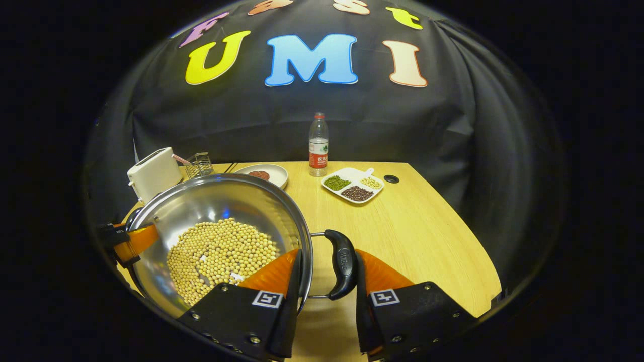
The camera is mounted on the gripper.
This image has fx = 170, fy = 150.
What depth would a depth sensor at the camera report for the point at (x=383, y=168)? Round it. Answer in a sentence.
The distance from the camera to the point at (x=383, y=168) is 0.60 m.

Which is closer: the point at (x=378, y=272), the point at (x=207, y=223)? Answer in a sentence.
Between the point at (x=378, y=272) and the point at (x=207, y=223), the one closer to the camera is the point at (x=378, y=272).

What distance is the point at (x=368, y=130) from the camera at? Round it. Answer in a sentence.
The distance between the camera and the point at (x=368, y=130) comes out to 0.59 m.

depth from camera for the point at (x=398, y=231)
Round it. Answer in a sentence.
The point at (x=398, y=231) appears at a camera distance of 0.32 m.

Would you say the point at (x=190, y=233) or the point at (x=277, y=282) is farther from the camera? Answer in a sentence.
When the point at (x=190, y=233) and the point at (x=277, y=282) are compared by camera distance, the farther is the point at (x=190, y=233).

